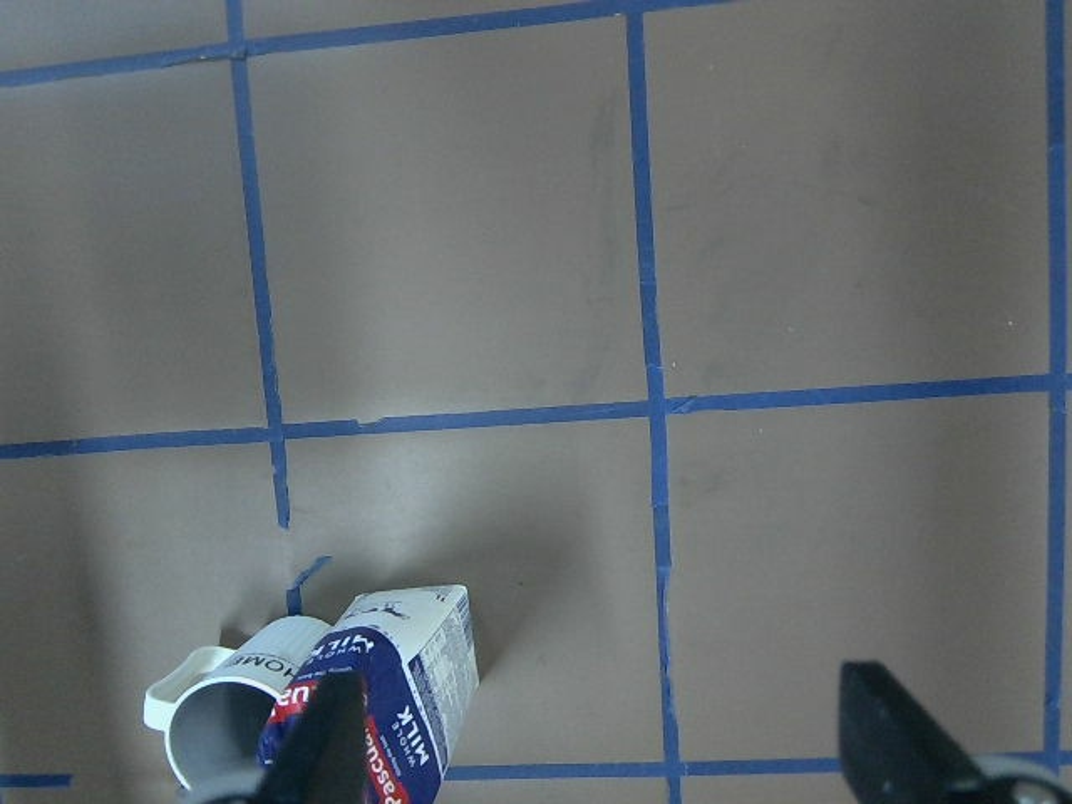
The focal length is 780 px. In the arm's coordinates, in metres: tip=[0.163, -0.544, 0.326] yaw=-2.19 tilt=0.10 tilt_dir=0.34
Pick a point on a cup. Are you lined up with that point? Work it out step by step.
Cup: at (210, 707)
Spot straight below the gripper: (605, 465)
Error right in the picture ≈ -0.240 m
Error up in the picture ≈ -0.138 m
Picture right, in the arm's axes = (cos(yaw), sin(yaw)) = (cos(-2.19), sin(-2.19)) = (-0.580, -0.814)
Picture up, in the arm's axes = (-sin(yaw), cos(yaw)) = (0.814, -0.580)
Move = error right × picture right + error up × picture up = -0.240 × (-0.580, -0.814) + (-0.138) × (0.814, -0.580) = (0.027, 0.275) m
New position = tip + move = (0.163, -0.544) + (0.027, 0.275) = (0.190, -0.269) m
Distance to move = √(0.027² + 0.275²) = 0.276 m
Lined up (within 0.02 m)? 0.276 ≥ 0.02, so no
